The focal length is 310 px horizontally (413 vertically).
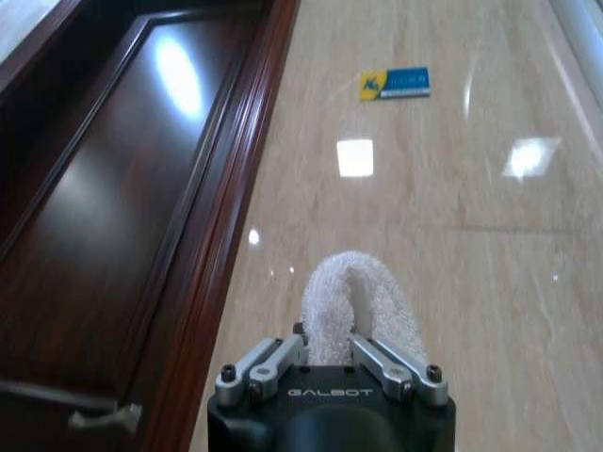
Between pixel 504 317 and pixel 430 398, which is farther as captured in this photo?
pixel 504 317

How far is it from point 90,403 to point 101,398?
0.70 inches

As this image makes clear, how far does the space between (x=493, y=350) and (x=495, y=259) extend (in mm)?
86

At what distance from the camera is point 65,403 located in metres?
0.48

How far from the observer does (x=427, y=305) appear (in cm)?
34.3

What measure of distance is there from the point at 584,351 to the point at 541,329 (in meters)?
0.04

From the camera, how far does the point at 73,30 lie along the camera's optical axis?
964 mm

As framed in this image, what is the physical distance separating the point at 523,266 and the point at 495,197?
0.08 metres

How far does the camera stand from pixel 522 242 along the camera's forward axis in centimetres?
35.7

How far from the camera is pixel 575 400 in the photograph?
274 mm

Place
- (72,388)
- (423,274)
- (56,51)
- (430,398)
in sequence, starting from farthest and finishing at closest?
(56,51), (72,388), (423,274), (430,398)

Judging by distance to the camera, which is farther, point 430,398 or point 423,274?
point 423,274

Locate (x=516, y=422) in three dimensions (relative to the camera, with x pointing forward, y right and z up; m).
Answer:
(0.275, 0.194, -0.133)

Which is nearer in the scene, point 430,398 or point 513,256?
point 430,398

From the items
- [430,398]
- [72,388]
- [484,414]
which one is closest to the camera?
[430,398]

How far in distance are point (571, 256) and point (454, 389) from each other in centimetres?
18.3

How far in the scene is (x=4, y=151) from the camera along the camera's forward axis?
0.78 meters

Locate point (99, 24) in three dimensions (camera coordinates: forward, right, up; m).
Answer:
(1.046, -0.707, 0.527)

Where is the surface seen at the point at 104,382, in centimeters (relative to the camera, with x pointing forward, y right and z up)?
(48.1, -31.9, -18.5)

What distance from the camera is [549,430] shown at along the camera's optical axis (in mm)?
268

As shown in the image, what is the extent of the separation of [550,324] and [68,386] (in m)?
0.67

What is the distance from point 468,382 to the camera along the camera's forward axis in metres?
0.30

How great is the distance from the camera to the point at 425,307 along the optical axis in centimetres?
34.3
